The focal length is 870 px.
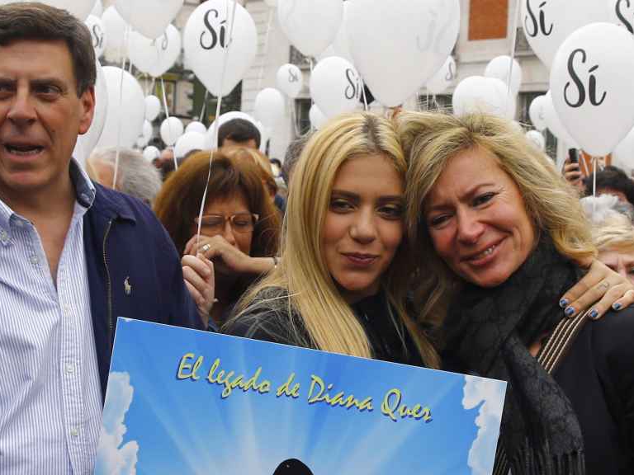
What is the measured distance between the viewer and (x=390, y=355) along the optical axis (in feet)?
6.83

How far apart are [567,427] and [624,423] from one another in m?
0.14

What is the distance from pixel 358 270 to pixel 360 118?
368mm

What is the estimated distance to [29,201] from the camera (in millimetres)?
1809

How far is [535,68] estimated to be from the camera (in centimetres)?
2199

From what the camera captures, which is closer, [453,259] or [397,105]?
[453,259]

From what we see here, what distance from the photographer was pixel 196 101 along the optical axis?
54.8 feet

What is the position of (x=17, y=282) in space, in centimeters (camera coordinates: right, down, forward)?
(-59, 9, 171)

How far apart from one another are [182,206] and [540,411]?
1840 mm

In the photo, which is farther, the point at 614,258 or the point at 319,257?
the point at 614,258

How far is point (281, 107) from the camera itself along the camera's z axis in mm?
12888

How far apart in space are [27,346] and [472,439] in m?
0.86

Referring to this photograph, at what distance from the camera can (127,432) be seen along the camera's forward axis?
1664 mm

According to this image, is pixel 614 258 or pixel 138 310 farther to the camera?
pixel 614 258

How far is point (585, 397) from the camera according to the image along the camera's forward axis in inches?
72.5

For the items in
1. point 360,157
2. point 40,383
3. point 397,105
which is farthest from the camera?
point 397,105

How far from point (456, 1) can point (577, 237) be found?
277 centimetres

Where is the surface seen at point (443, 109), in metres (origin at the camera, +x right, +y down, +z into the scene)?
(0.33, -0.34, 2.30)

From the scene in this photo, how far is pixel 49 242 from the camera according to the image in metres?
1.81

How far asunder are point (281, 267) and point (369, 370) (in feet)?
1.79

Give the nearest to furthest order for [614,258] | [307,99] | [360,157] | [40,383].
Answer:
[40,383]
[360,157]
[614,258]
[307,99]

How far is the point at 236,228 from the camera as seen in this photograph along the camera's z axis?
3.28 m

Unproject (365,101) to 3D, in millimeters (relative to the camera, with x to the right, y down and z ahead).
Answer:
(238, -674, 4319)
